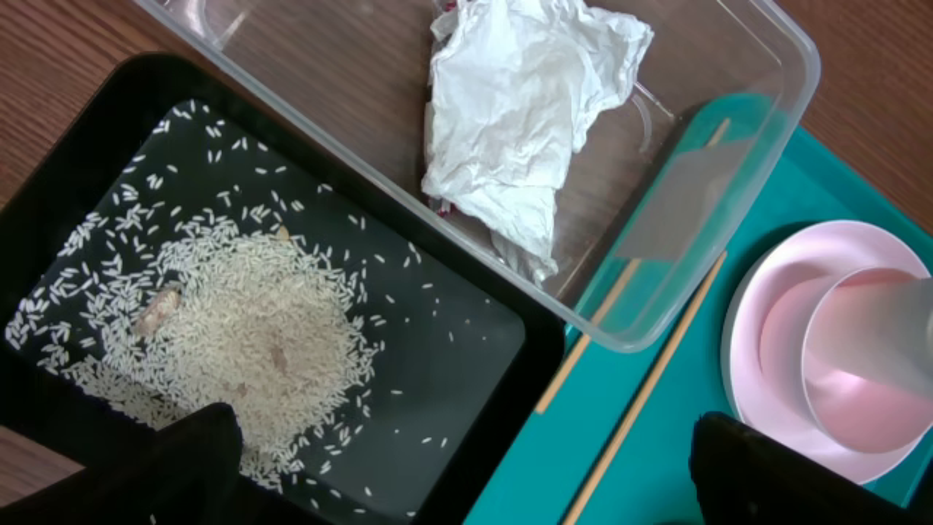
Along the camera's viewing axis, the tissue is 25.7 centimetres out.
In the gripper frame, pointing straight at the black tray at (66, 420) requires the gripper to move down.
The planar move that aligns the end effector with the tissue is 3.8 centimetres to the right and 6.0 centimetres up.
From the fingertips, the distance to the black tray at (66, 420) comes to 25.6 centimetres.
